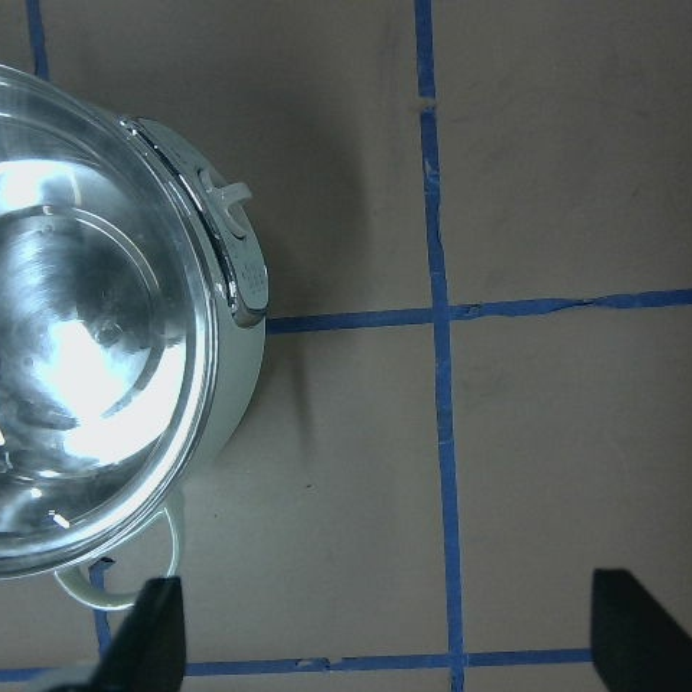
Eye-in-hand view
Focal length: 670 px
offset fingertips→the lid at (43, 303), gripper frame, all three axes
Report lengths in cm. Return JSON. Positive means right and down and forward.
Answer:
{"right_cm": -17.8, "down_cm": -5.7, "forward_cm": 23.0}
